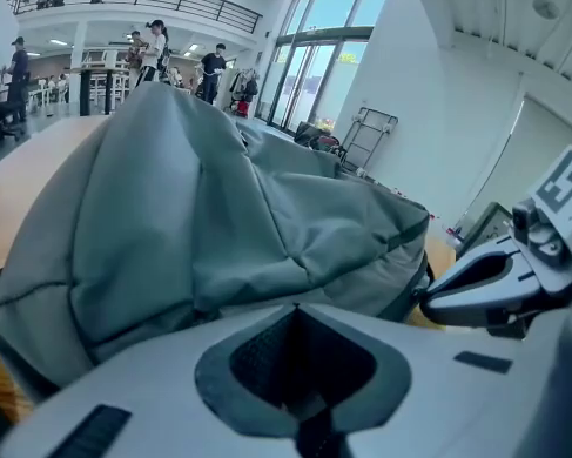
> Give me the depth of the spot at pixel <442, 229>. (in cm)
176 cm
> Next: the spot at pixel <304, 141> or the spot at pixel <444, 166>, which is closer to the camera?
the spot at pixel <444, 166>
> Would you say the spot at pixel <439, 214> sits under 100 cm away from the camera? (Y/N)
N
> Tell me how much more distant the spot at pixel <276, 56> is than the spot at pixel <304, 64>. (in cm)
59 cm
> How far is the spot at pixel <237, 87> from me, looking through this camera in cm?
433 cm
